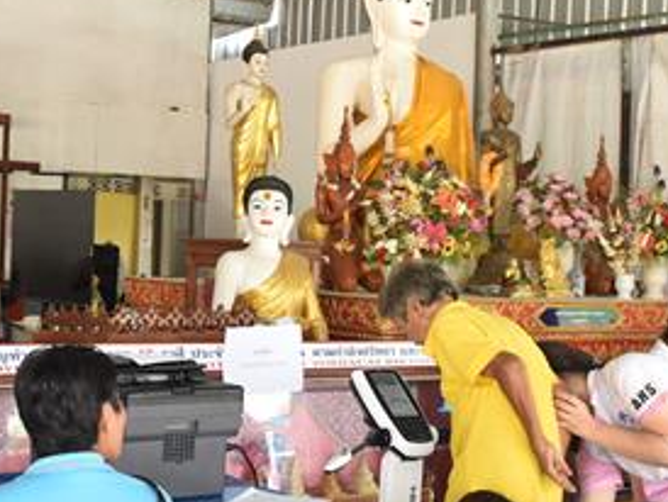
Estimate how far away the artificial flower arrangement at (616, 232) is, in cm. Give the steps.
Endpoints: (616, 199), (621, 273)
Actual span ≈ 38.0 cm
Span in pixels = √((621 − 616)² + (273 − 199)²) = 74 px
Focal length ≈ 1430 px
Distance = focal length × actual span / span in pixels = 1430 × 38.0 / 74 = 734.3 cm
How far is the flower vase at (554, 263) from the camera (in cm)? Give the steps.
Endpoints: (555, 239), (555, 296)
Actual span ≈ 28.7 cm
Span in pixels = 296 − 239 = 57 px
Distance = focal length × actual span / span in pixels = 1430 × 28.7 / 57 = 720.0 cm
